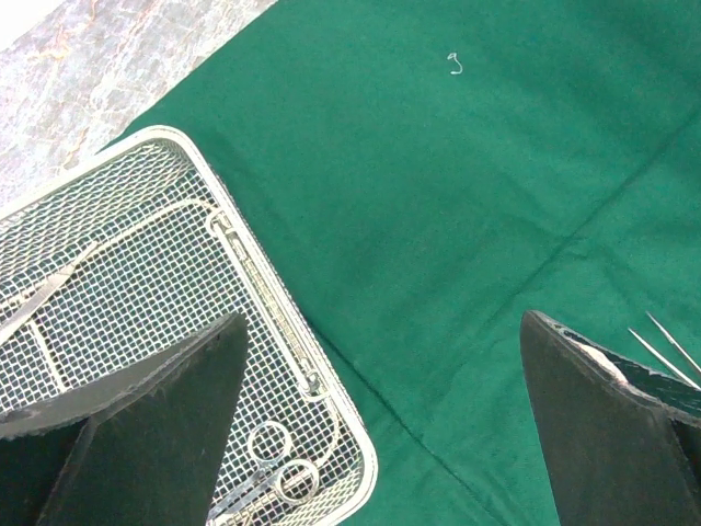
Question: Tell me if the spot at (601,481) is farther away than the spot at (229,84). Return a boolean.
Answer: False

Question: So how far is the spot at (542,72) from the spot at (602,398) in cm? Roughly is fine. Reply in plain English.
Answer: Looks like 33 cm.

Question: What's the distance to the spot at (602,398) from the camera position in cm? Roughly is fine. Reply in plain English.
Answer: Depth: 9 cm.

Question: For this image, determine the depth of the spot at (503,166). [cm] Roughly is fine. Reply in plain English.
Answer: Around 34 cm.

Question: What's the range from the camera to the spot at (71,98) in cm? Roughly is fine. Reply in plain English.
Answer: Looks like 39 cm.

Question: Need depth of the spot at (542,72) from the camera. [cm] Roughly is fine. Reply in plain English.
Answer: It's roughly 35 cm from the lens.

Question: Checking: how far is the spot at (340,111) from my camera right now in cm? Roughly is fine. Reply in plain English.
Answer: Close to 36 cm.

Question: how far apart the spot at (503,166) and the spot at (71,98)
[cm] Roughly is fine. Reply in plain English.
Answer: I'd say 34 cm.

